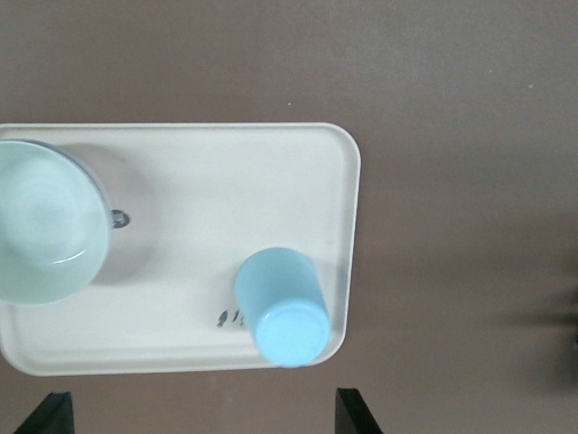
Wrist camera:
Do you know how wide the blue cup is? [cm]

6.0 centimeters wide.

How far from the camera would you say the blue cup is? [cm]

Close to 30.4 centimeters.

